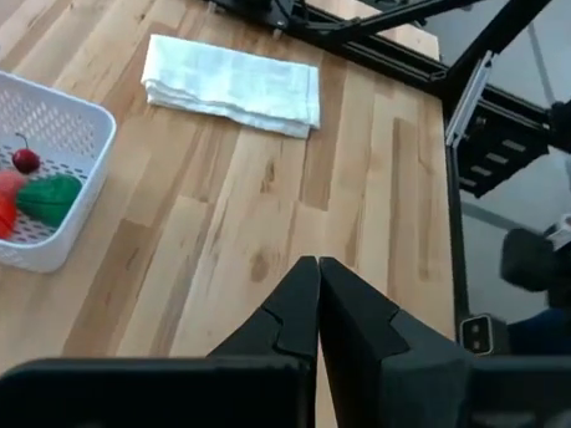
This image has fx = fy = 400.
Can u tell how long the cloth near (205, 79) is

0.233 metres

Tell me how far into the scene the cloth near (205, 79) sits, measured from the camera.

0.530 metres

